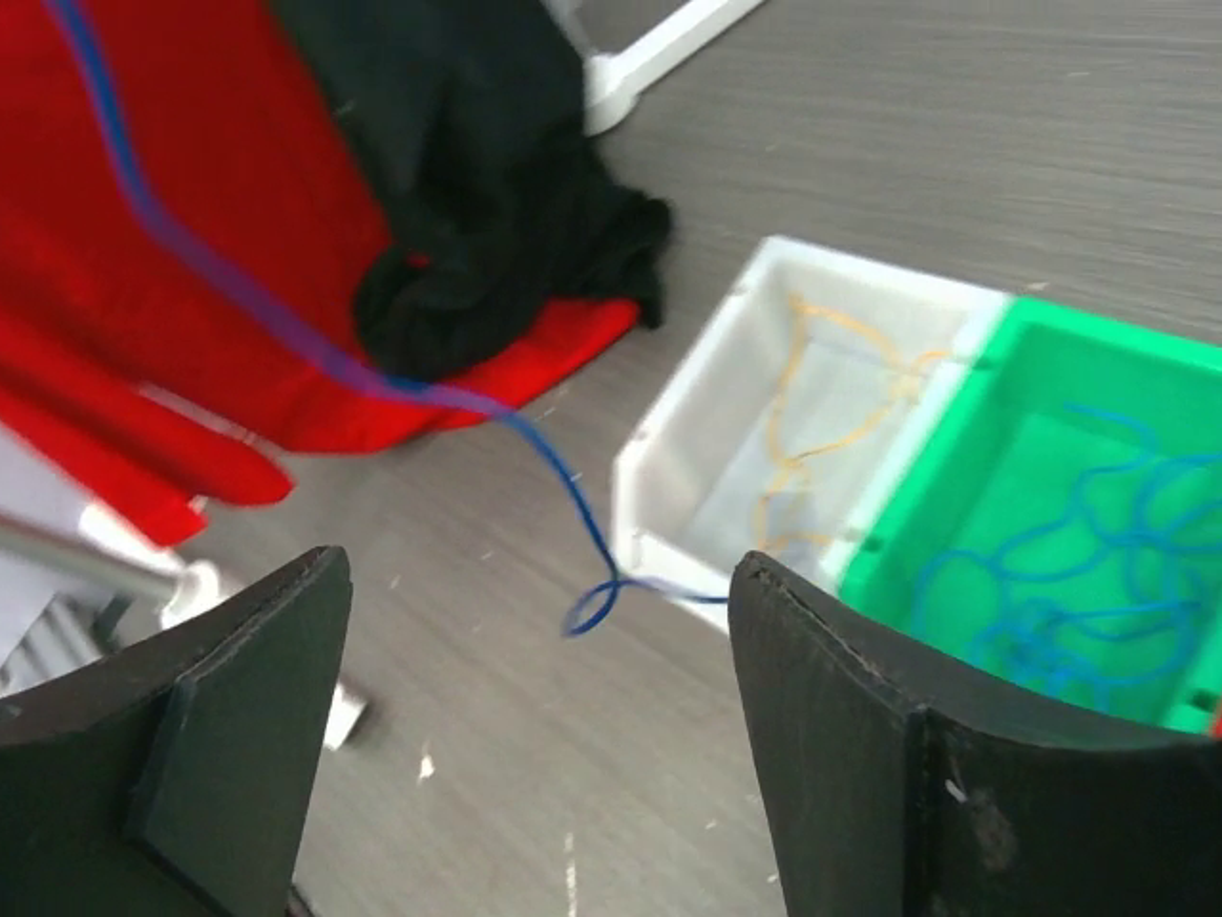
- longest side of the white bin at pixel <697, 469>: 0.175 metres
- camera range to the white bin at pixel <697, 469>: 0.438 metres
